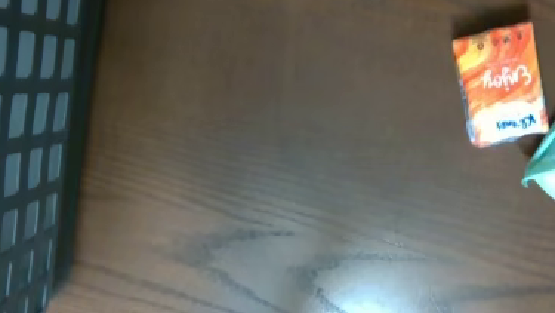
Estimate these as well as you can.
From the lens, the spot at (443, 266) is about 35.8cm away.
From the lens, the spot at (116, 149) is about 40.9cm away.
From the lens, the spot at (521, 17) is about 32.7cm away.
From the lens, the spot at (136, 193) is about 40.9cm away.
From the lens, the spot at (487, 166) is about 34.3cm away.
